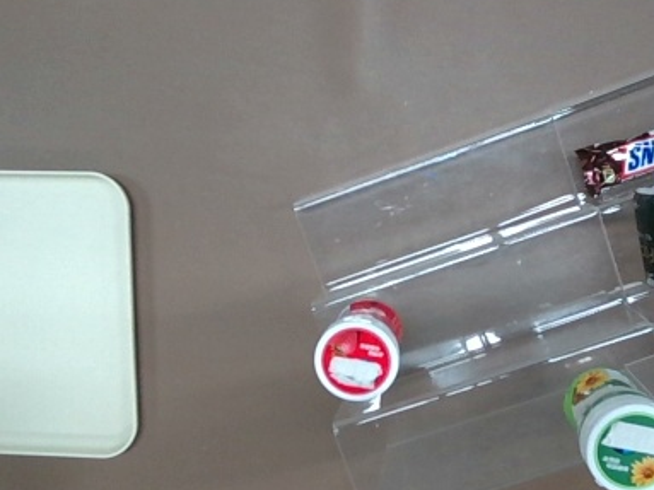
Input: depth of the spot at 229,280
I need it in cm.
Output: 61.0 cm
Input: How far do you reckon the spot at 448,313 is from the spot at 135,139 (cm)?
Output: 30.7 cm
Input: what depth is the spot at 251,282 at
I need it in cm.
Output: 60.6 cm
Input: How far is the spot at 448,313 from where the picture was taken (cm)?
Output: 57.2 cm
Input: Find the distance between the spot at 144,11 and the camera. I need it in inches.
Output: 23.7 in
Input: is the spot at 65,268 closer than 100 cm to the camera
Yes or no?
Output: yes
